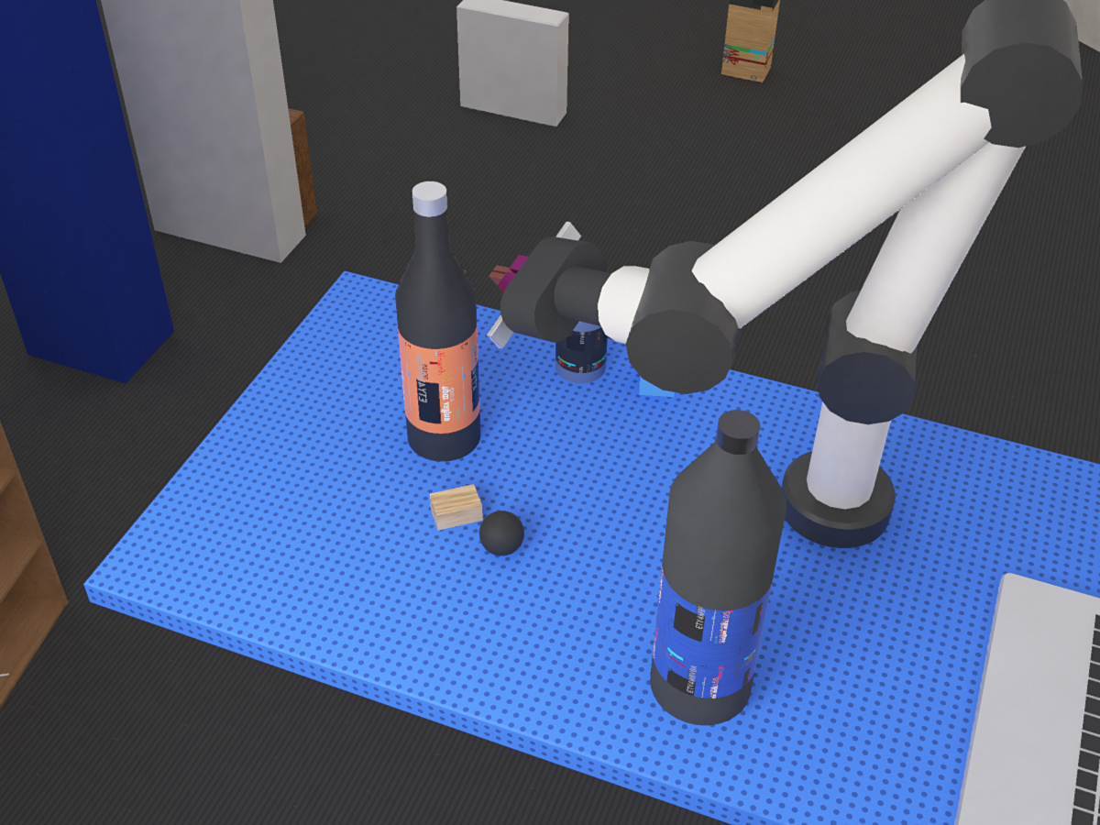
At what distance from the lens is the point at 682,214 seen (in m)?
3.25

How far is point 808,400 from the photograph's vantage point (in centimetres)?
142.6

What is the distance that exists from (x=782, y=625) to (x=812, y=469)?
0.509 ft

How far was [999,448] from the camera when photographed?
1375mm

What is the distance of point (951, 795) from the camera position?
108.1 cm

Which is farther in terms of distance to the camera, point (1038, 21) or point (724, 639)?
point (724, 639)

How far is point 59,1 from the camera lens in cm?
228.4

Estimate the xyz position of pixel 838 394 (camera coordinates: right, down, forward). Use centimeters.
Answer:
(25.0, -1.5, 115.4)

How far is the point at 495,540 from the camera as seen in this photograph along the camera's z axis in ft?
4.05

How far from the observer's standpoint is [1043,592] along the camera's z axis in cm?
122.1

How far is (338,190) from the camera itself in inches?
130.25

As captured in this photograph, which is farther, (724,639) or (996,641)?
(996,641)

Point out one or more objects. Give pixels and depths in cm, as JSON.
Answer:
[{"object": "block", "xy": [456, 507], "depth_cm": 127.5}, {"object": "ball", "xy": [501, 533], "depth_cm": 123.2}]

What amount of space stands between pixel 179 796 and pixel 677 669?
4.153ft

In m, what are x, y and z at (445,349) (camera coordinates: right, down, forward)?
(-0.099, -0.059, 1.251)

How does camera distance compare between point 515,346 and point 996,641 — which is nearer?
point 996,641

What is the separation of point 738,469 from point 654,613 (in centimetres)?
29.9

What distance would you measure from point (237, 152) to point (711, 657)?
84.86 inches
